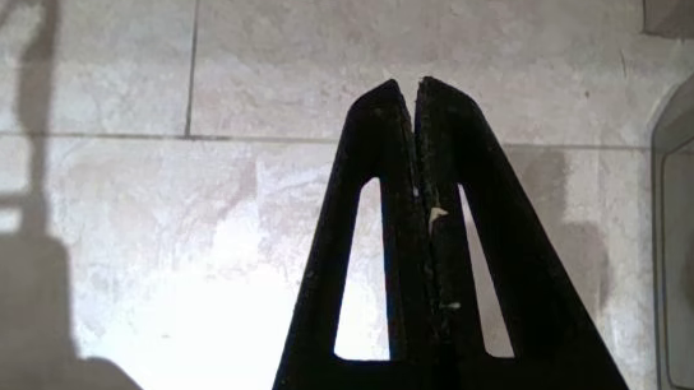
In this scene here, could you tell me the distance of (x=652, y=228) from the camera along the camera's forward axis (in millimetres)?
613

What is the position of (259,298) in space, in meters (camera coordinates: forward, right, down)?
(0.618, -0.063, 0.074)

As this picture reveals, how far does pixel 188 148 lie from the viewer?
63.4 centimetres

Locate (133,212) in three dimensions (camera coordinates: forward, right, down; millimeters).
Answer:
(629, -160, 11)

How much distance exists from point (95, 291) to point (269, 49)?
22.5 centimetres

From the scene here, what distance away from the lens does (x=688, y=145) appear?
540 millimetres

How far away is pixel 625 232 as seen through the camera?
2.013 feet

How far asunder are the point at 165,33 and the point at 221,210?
0.148 meters

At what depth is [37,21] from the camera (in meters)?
0.651

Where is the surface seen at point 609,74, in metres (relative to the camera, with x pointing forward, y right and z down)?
(0.629, 0.200, -0.093)

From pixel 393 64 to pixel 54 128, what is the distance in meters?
0.267

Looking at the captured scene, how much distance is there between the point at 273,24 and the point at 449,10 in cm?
13.8

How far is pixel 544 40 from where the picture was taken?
635 millimetres

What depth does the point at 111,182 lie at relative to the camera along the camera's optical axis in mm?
632

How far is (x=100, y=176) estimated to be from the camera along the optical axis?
24.92 inches

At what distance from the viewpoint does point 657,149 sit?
1.958 ft

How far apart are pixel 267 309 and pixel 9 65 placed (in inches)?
10.97

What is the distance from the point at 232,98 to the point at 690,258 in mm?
344
